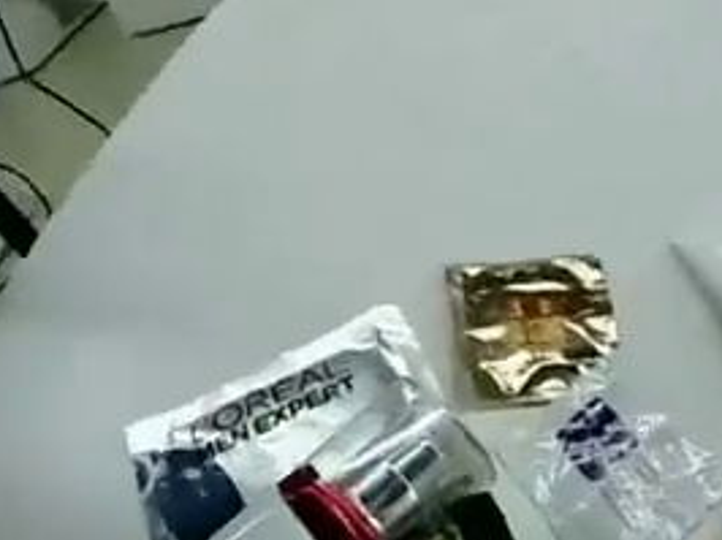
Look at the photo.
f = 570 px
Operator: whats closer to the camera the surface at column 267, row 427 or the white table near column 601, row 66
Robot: That would be the surface at column 267, row 427.
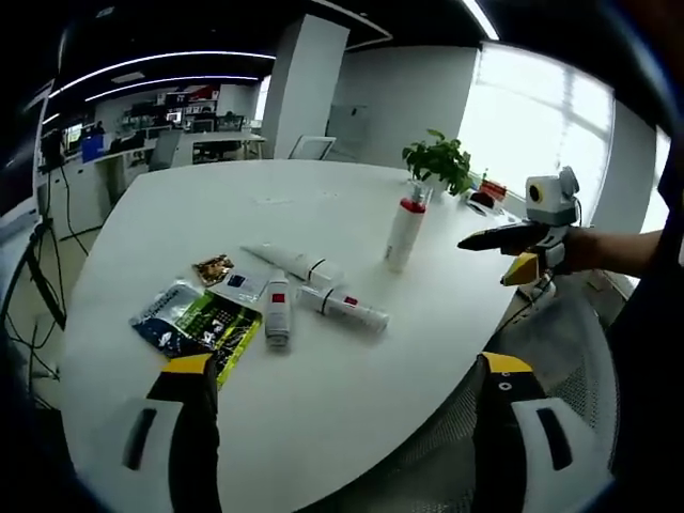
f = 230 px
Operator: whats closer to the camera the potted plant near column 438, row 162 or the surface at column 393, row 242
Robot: That would be the surface at column 393, row 242.
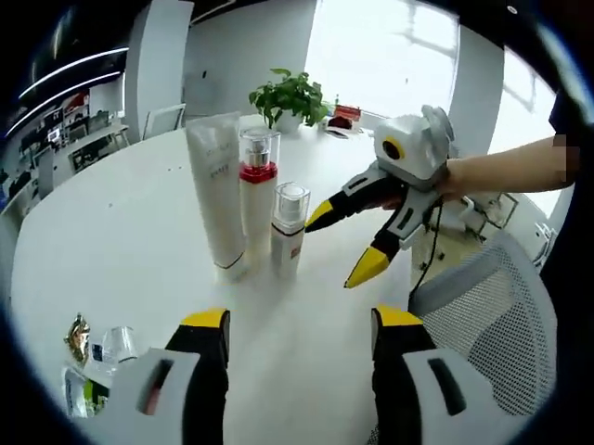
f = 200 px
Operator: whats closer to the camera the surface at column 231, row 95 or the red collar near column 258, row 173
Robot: That would be the red collar near column 258, row 173.
